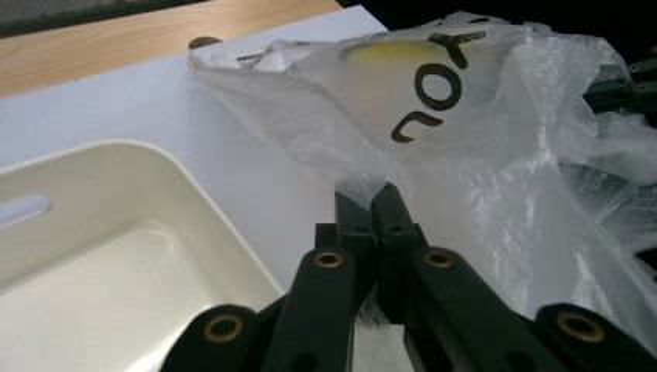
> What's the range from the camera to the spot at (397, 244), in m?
Roughly 0.08 metres from the viewpoint.
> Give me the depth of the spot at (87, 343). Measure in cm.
Approximately 21 centimetres.
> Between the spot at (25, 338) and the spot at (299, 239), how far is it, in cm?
~19 centimetres
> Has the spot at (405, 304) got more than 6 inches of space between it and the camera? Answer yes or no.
No.
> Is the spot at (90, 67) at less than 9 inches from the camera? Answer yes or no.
No.
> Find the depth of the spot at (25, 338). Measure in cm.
20 centimetres, roughly.
